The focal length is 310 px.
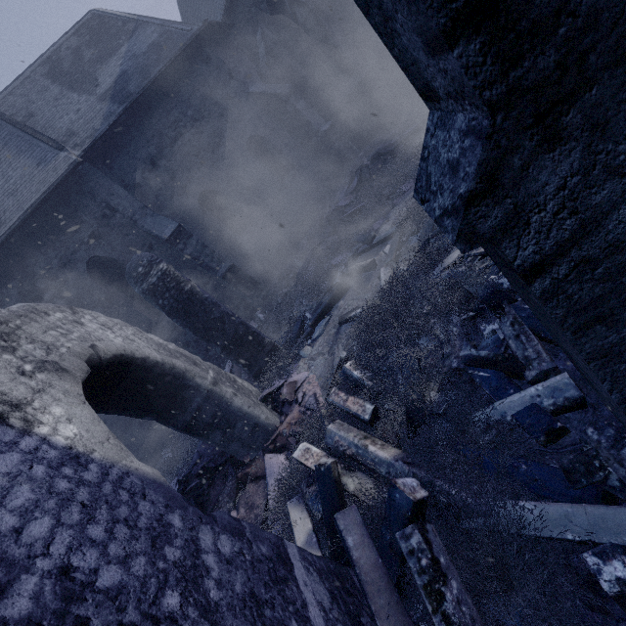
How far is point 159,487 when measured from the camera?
6.56 feet

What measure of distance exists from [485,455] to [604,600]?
0.92 metres

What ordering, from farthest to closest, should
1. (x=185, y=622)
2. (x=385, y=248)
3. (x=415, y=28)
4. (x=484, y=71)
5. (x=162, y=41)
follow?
(x=162, y=41) > (x=385, y=248) > (x=185, y=622) > (x=415, y=28) > (x=484, y=71)

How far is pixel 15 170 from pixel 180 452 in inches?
380

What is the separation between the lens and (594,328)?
1.18 meters

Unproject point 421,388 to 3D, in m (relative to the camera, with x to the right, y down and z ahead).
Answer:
(1.16, 0.81, 3.35)

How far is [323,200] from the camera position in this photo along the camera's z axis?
13.1m

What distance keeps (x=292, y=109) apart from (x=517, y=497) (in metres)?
12.9

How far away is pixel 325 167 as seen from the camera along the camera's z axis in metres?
13.0

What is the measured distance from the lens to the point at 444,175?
1111 mm

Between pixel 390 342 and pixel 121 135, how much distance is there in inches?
439

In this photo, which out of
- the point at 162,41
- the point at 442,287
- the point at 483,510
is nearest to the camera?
the point at 483,510

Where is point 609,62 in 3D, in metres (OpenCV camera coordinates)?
(0.72, -0.61, 0.76)

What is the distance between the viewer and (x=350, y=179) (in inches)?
419

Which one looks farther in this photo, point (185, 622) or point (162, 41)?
point (162, 41)

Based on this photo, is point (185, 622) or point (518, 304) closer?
point (185, 622)

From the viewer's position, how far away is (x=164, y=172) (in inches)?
418

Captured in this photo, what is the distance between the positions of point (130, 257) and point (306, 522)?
9.69m

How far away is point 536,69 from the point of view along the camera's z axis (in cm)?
76

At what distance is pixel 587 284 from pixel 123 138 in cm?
1274

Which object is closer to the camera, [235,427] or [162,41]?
[235,427]

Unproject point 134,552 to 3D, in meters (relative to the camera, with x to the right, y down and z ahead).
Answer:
(-0.85, 1.14, 1.49)

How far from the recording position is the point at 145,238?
10.1 meters
